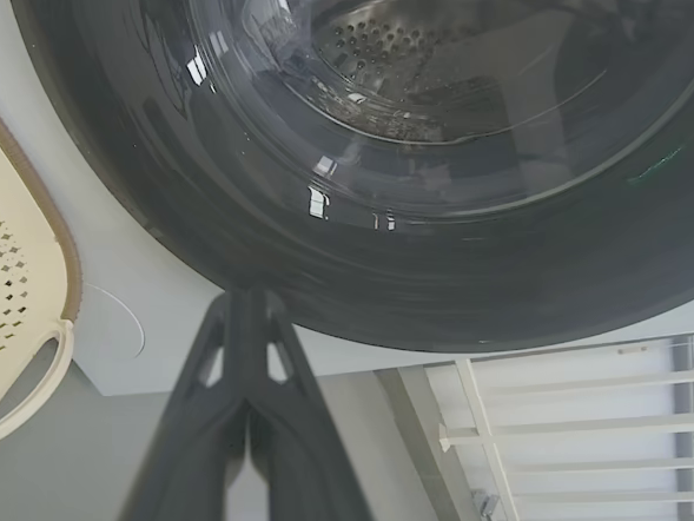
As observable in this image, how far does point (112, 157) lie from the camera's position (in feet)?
1.091

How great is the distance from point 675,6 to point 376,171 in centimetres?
18.4

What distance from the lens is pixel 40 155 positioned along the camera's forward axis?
0.382 metres

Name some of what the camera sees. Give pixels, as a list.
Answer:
- white railing (687, 453)

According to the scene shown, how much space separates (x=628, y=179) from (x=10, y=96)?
390 millimetres

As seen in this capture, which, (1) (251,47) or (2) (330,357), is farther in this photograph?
(2) (330,357)

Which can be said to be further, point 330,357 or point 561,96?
point 330,357

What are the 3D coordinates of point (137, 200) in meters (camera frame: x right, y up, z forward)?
(-0.131, 0.037, 0.348)

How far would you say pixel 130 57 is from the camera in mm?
302

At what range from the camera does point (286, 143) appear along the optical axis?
37.7 centimetres

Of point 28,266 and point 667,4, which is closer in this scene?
point 667,4

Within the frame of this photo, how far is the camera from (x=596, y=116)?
0.345m

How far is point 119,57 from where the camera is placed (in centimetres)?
30.0

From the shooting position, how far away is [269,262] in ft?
1.239

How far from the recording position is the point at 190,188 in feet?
1.129

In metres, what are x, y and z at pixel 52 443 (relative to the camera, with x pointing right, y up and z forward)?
(-0.267, -0.169, 0.510)

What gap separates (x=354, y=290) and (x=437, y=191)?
8.4 centimetres

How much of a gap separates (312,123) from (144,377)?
0.302 m
